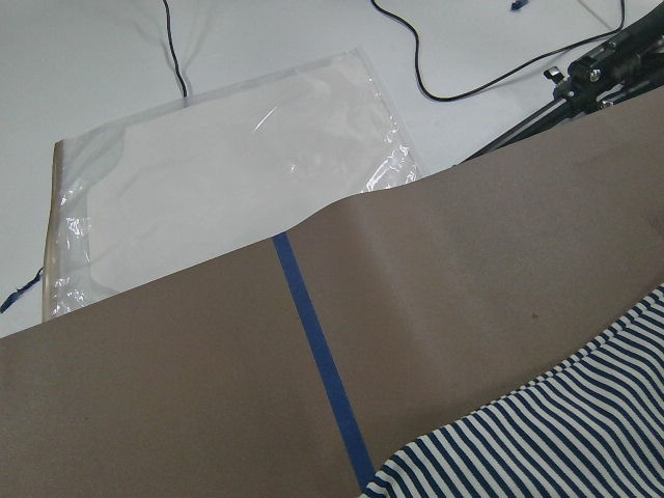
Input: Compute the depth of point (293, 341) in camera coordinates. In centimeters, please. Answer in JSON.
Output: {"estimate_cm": 28.9}
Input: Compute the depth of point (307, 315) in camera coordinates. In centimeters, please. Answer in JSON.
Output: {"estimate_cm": 29.6}
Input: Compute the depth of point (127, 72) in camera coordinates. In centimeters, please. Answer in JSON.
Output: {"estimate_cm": 60.4}
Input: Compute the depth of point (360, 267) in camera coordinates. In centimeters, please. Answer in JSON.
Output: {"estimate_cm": 30.6}
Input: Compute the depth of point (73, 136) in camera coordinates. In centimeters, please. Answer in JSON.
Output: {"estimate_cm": 55.9}
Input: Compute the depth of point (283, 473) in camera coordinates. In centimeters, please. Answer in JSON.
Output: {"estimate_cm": 25.4}
